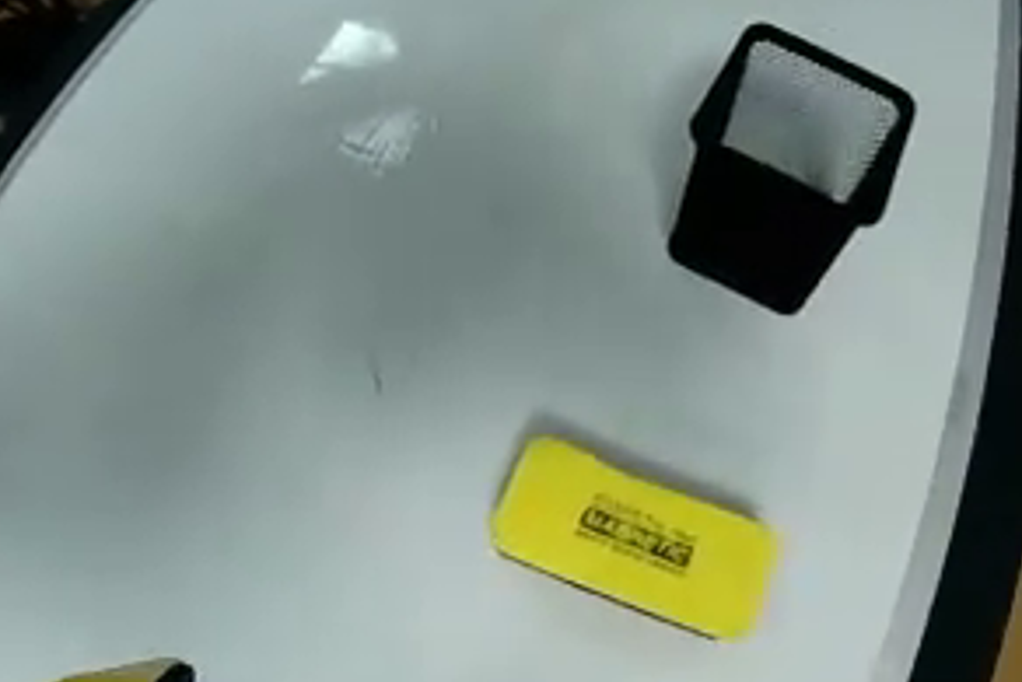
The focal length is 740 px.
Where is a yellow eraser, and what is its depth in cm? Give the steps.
Position in the image: (582, 519)
Endpoints: (509, 488), (761, 592)
Apparent size = sqrt((761 - 509)**2 + (592 - 488)**2) = 273 px
True size ~ 10.7 cm
Depth = focal length * true size / apparent size = 740 * 10.7 / 273 = 29.0 cm
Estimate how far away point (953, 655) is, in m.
0.30
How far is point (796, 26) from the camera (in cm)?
41.9
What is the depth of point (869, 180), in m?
0.27
